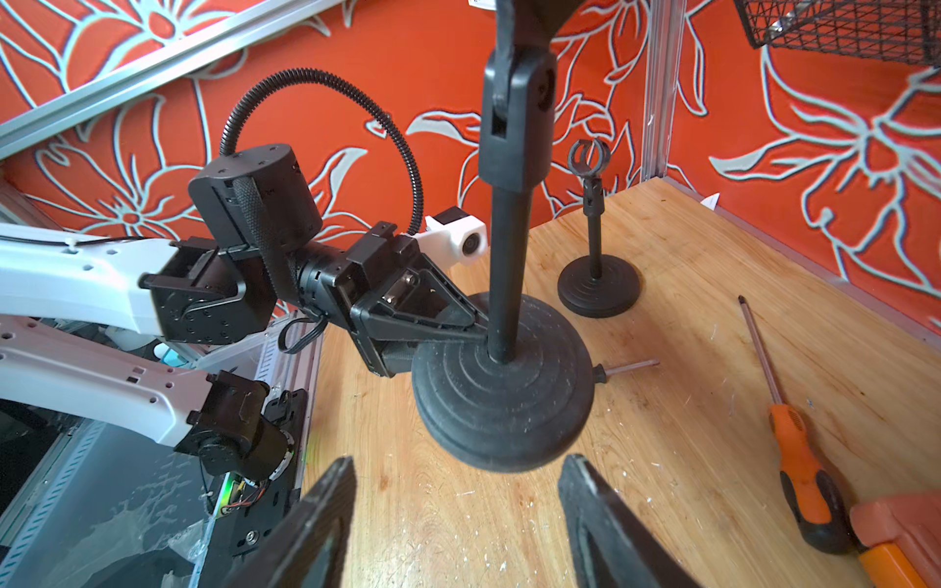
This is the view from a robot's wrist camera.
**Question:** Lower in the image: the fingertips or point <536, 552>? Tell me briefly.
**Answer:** In the image, point <536, 552> appears lower than the fingertips.

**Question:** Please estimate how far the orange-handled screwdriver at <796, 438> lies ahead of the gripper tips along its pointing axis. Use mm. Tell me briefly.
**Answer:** Looks like 146 millimeters.

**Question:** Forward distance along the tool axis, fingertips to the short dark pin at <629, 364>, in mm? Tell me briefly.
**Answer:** About 267 millimeters.

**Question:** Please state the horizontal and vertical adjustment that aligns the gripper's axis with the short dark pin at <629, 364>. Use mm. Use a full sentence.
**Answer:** It's 209 millimeters to the right and 177 millimeters down in the gripper's frame.

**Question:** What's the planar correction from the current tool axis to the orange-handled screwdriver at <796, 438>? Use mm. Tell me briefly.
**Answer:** Move 298 millimeters to the right and 157 millimeters down.

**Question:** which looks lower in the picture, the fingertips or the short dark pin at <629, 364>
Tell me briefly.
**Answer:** The fingertips are lower in the picture.

